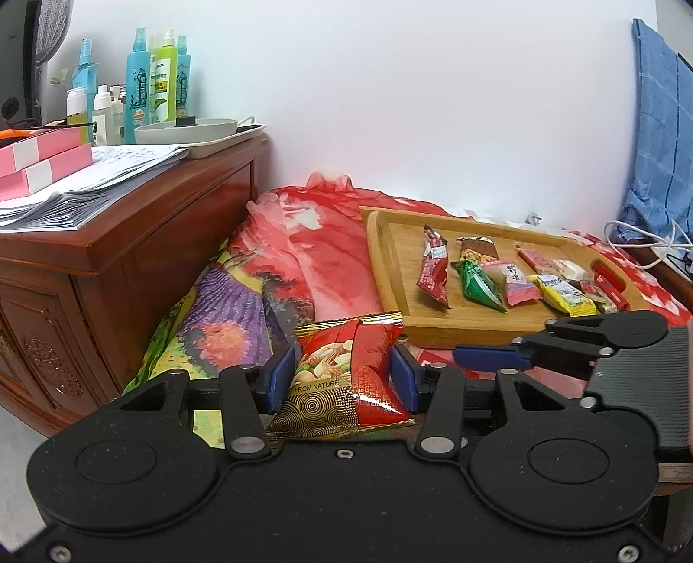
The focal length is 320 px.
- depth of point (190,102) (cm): 58.6
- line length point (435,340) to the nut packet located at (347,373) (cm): 13.4
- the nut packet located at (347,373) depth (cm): 12.4
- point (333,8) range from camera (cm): 48.9
